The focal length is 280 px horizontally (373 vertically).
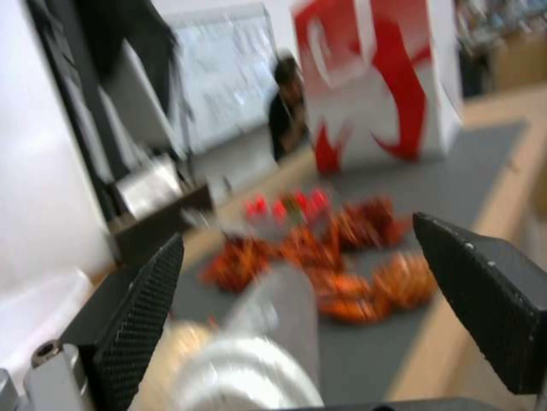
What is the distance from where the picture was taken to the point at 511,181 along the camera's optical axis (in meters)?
0.365

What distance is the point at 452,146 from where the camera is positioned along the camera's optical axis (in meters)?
0.525

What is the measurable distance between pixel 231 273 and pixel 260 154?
3.317m

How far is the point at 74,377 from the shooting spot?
0.200 ft

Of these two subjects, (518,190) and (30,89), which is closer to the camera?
(518,190)

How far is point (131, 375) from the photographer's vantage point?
8.0cm

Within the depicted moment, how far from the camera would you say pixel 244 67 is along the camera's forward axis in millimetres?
3202

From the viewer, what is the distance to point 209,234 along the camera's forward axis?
0.593 m

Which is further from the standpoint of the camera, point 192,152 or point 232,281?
point 192,152

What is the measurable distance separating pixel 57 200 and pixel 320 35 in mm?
591

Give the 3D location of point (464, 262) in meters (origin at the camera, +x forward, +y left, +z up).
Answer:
(0.088, -0.061, -0.012)

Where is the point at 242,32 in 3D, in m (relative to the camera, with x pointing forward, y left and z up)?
(3.151, 0.349, 1.522)

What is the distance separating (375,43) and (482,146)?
235 mm

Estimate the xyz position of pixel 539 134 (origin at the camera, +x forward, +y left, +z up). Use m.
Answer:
(0.443, -0.432, 0.093)

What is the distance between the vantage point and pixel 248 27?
3.208 m

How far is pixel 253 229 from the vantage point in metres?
0.436

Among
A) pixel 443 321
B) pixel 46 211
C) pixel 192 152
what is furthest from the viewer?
pixel 192 152

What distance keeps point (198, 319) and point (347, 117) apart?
446 mm

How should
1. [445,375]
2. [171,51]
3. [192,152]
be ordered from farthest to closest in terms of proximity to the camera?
1. [192,152]
2. [171,51]
3. [445,375]

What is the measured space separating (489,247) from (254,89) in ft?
11.284

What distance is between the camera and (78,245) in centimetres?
57.5

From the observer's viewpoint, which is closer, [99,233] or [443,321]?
[443,321]

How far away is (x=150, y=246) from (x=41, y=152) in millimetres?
255
